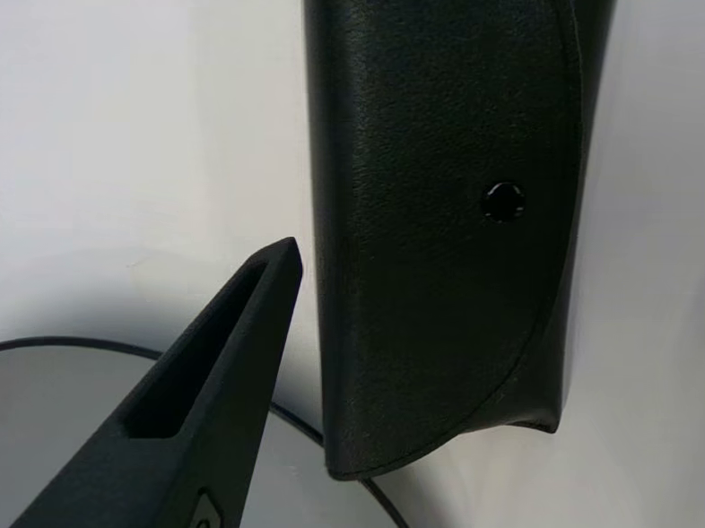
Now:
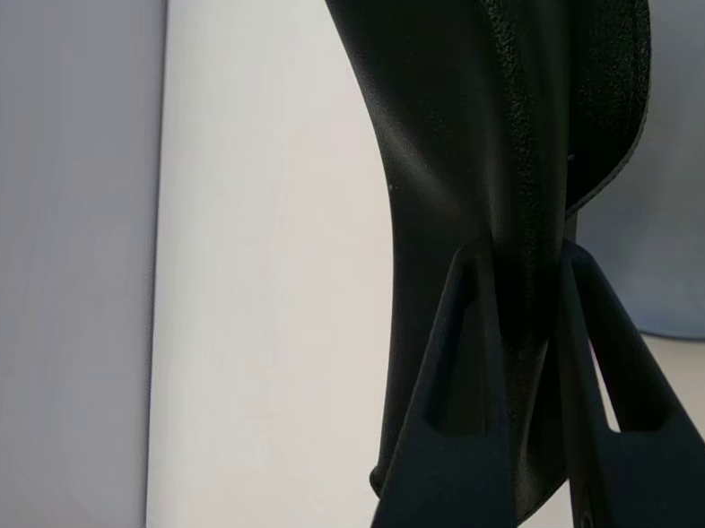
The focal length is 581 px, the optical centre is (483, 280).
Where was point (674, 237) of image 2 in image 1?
out of view
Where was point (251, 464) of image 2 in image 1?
out of view
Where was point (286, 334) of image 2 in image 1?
out of view
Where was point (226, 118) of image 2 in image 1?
out of view
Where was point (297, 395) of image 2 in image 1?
out of view
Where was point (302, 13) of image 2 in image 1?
out of view
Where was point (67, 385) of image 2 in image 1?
out of view
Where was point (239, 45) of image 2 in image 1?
out of view
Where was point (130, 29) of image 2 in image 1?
out of view
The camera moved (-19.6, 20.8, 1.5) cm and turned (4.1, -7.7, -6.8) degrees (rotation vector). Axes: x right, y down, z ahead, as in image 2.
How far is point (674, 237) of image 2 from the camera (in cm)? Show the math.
In image 1: out of view, so can't triangulate
Estimated depth ≈ 25.6 cm
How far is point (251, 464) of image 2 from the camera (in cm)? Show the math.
In image 1: out of view, so can't triangulate
Estimated depth ≈ 40.0 cm
